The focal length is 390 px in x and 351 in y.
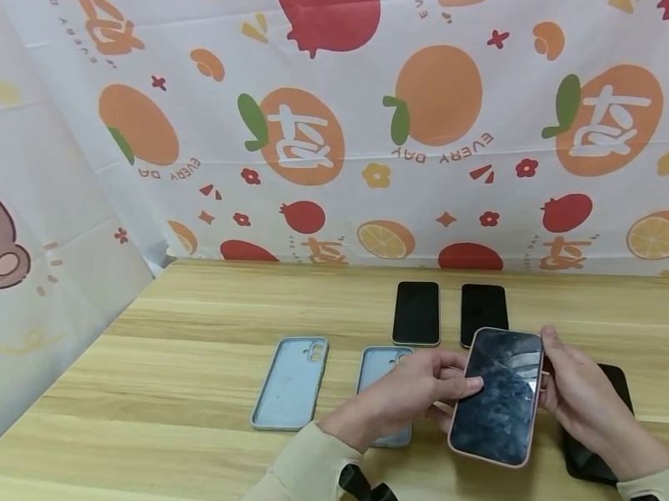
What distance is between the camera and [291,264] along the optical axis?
0.761 metres

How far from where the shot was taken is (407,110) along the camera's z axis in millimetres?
505

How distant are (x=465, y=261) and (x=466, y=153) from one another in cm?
23.1

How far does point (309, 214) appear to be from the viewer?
664 mm

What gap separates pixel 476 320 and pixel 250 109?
0.539 meters

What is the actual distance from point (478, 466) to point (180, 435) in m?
0.342

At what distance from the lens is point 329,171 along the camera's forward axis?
0.596 m

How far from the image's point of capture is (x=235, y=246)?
76.5 centimetres

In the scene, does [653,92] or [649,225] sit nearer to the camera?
[653,92]

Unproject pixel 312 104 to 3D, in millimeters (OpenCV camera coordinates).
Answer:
(-28, -214, 534)

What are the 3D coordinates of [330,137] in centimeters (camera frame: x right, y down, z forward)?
(-0.3, -17.5, 55.8)

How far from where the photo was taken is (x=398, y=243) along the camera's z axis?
0.674 metres

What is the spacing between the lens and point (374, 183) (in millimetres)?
595

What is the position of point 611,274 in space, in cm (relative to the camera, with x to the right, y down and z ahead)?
(49.7, 4.7, 64.8)

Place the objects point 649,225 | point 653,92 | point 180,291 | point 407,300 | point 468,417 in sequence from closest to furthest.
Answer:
point 468,417 → point 653,92 → point 649,225 → point 180,291 → point 407,300

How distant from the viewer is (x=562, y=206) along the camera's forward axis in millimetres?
568

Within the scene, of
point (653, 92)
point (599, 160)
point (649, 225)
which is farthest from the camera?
point (649, 225)

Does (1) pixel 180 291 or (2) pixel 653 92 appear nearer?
(2) pixel 653 92

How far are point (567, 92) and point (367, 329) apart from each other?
0.439 metres

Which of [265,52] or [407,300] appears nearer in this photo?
[265,52]

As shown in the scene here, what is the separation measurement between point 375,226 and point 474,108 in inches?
10.00

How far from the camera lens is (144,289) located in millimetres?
734

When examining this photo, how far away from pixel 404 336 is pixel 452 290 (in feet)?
0.770
